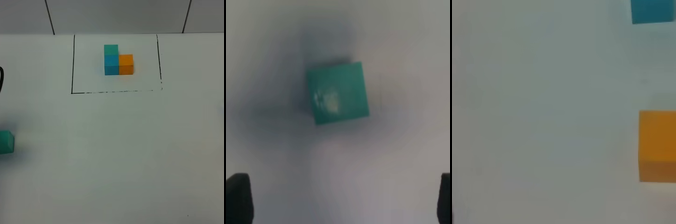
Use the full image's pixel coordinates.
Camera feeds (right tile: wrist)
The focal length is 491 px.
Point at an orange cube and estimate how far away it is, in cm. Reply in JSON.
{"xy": [666, 146], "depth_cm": 34.7}
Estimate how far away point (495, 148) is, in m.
0.390
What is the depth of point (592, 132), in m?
0.397
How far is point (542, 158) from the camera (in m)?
0.383
